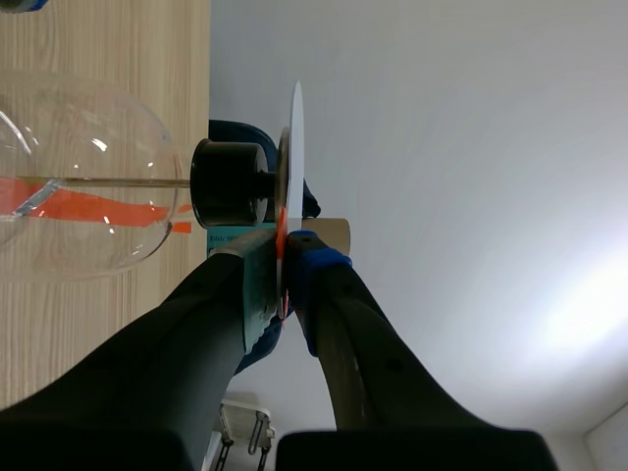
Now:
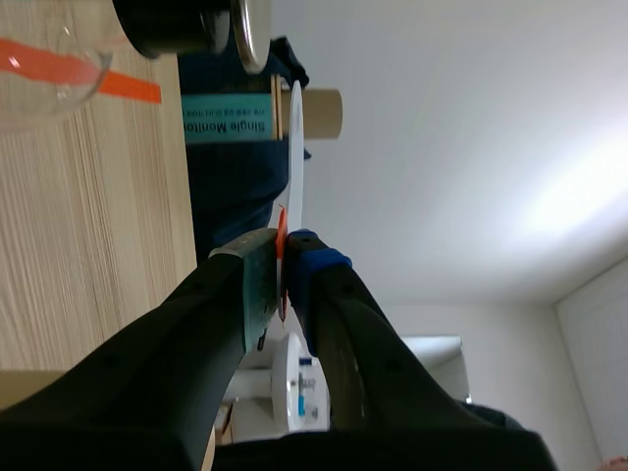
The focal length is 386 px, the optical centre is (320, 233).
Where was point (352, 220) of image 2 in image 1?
hidden
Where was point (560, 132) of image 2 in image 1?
[560, 254]
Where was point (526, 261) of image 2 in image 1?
[545, 384]
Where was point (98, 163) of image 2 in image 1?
[134, 286]
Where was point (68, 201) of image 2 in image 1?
[105, 322]
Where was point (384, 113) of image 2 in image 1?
[390, 235]
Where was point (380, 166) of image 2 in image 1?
[387, 284]
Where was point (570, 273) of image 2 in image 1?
[596, 399]
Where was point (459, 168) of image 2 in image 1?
[465, 286]
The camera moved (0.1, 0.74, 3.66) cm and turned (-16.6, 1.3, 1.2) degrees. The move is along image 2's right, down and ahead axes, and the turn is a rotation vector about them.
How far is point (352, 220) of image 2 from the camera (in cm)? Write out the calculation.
Same point in image 1: hidden, so can't triangulate
Depth by eye ≈ 160.8 cm
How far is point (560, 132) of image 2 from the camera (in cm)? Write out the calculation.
Same point in image 1: (560, 254)
Lens distortion: small
Without the rotation = (560, 254) rotated by (16.6, -1.3, -1.2) degrees = (554, 136)
Shift in x = 554 − 560 = -6 px, too small to triangulate
Depth by eye ≈ 113.7 cm
